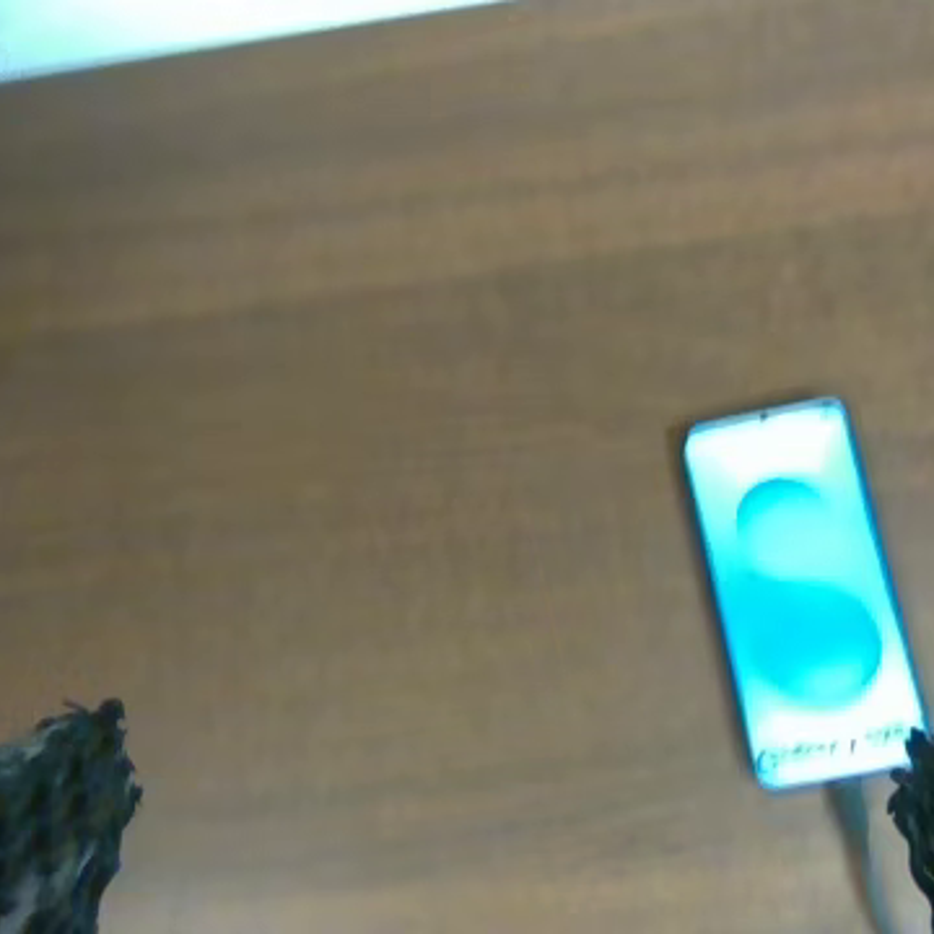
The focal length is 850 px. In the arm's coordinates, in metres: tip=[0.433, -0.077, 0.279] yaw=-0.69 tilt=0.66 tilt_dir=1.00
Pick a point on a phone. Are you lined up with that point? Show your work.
Phone: at (826, 686)
Spot straight below the gripper: (587, 674)
Offset right in the image ≈ 0.101 m
Offset up in the image ≈ -0.003 m
Image right, in the arm's axes = (cos(yaw), sin(yaw)) = (cos(-0.69), sin(-0.69)) = (0.771, -0.637)
Image up, in the arm's axes = (-sin(yaw), cos(yaw)) = (0.637, 0.771)
Move = offset right × image right + offset up × image up = 0.101 × (0.771, -0.637) + (-0.003) × (0.637, 0.771) = (0.076, -0.067) m
New position = tip + move = (0.433, -0.077) + (0.076, -0.067) = (0.509, -0.144) m
Length of the move = √(0.076² + (-0.067)²) = 0.101 m
Lined up (within 0.02 m)? 0.101 ≥ 0.02, so no
